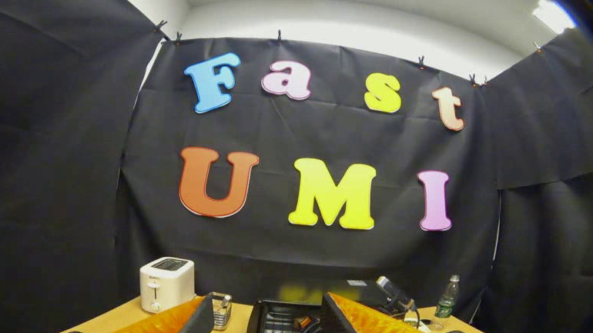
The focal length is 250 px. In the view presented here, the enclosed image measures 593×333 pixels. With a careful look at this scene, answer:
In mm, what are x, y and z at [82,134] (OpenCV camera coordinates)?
(-711, -153, 591)

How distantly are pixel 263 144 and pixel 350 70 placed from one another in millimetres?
596

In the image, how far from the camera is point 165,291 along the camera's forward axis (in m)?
0.471

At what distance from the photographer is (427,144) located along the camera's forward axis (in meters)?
0.998

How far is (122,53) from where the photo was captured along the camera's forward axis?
0.712 m

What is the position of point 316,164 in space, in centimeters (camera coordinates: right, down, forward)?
(7.6, -0.8, 94.5)

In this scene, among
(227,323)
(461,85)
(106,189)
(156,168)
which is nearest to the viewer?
(227,323)

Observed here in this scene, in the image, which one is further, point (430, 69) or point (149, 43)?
point (430, 69)

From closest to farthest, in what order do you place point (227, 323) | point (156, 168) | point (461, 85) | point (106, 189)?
point (227, 323), point (106, 189), point (156, 168), point (461, 85)

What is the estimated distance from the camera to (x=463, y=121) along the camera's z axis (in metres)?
0.999

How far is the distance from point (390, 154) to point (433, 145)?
23.2 centimetres

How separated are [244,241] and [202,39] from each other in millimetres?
1115

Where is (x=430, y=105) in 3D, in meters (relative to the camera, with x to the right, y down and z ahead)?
(0.660, -0.352, 1.049)

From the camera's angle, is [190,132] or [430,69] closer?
[190,132]

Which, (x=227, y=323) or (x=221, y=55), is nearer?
(x=227, y=323)

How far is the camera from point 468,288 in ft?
2.560

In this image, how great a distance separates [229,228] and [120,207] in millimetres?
450

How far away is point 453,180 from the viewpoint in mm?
920

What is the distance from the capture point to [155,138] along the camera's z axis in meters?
0.865

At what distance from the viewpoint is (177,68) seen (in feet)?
3.226

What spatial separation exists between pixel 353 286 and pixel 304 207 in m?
0.401

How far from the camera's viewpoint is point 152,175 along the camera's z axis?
0.829 metres

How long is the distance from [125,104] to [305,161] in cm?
77.3
